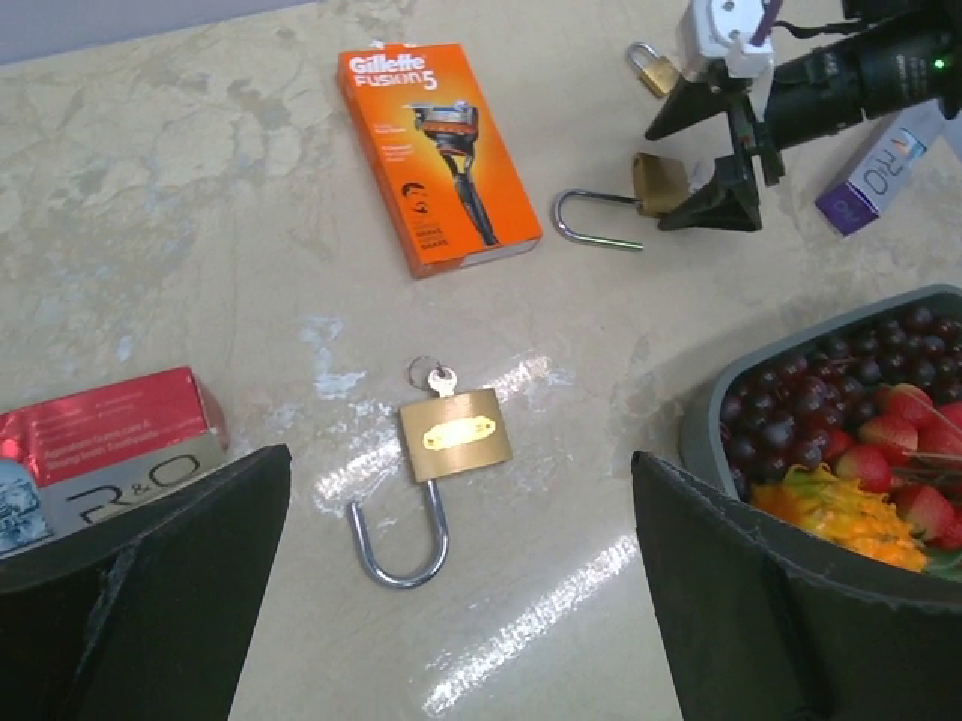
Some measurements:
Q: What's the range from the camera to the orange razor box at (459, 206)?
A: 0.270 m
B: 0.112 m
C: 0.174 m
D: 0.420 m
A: D: 0.420 m
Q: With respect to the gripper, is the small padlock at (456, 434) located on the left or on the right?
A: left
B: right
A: A: left
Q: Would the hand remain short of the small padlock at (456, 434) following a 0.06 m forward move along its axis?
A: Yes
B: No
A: A: Yes
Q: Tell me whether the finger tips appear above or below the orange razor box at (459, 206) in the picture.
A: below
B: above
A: A: below
